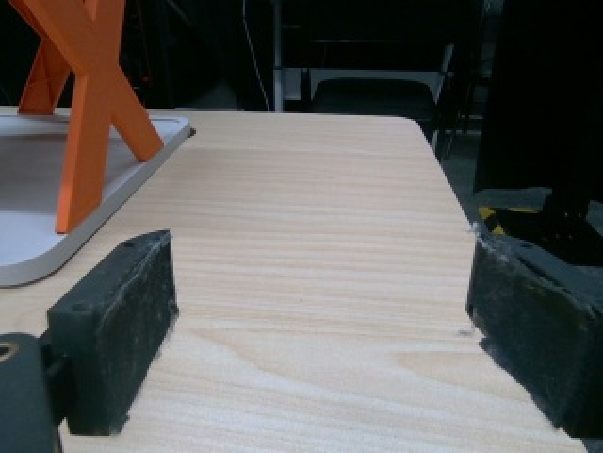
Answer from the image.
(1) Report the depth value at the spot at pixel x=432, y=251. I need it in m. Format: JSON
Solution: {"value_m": 0.233}
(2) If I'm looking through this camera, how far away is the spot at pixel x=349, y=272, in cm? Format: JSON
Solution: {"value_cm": 21.6}
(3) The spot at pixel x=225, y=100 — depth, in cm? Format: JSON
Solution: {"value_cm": 234.8}
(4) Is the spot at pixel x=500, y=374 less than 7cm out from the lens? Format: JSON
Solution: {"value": false}
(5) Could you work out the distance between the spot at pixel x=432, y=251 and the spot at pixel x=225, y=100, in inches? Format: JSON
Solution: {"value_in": 90.5}
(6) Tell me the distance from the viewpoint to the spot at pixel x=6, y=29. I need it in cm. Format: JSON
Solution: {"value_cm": 139.9}
